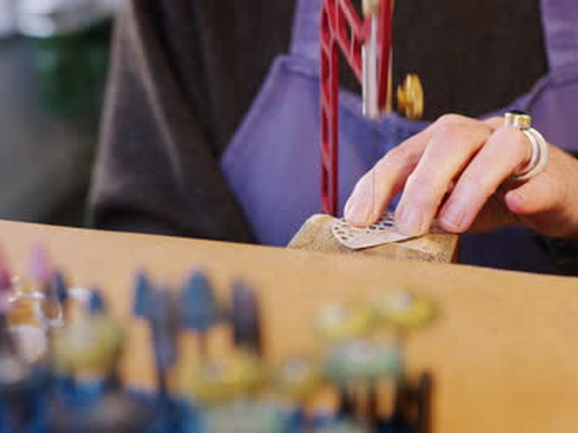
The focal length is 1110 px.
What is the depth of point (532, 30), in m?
0.514
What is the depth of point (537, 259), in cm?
49.4
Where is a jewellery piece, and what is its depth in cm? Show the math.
Position in the image: (532, 140)
Opposite edges: (519, 112), (539, 173)
Size in pixels = √((539 − 519)² + (173 − 112)²) = 64 px
True size ≈ 2.3 cm
Distance = focal length × true size ÷ size in pixels = 1110 × 2.3 ÷ 64 = 39.9 cm
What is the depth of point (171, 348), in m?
0.308
